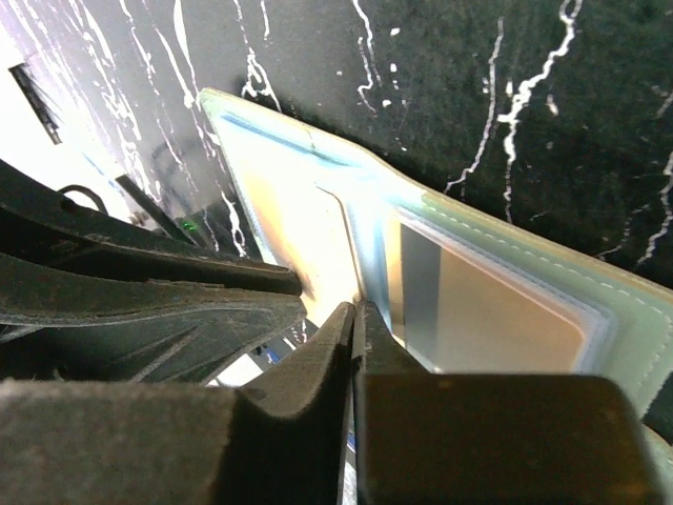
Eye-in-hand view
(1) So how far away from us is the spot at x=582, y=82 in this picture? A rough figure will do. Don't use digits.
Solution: Seven centimetres
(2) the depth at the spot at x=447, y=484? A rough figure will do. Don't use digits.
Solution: Three centimetres
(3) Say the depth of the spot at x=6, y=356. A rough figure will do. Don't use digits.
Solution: Thirteen centimetres
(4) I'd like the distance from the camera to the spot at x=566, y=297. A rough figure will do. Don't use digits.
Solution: Nine centimetres
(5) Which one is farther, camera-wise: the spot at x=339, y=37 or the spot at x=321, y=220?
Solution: The spot at x=321, y=220
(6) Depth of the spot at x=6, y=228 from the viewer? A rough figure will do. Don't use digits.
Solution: Thirteen centimetres
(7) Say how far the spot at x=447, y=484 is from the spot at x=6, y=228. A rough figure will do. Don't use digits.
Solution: Fifteen centimetres
